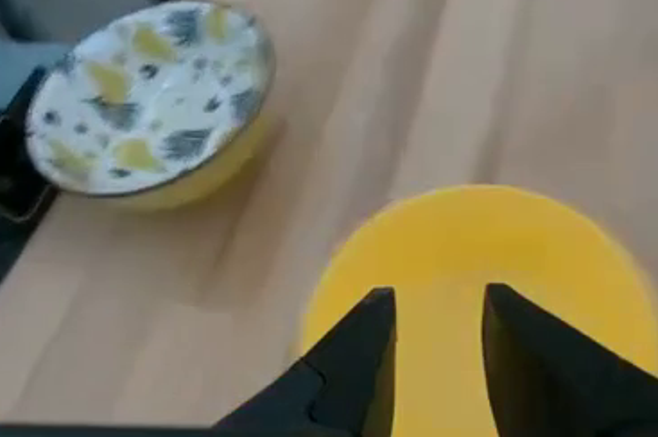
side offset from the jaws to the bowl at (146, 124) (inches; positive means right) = -5
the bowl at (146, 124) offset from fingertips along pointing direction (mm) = 212
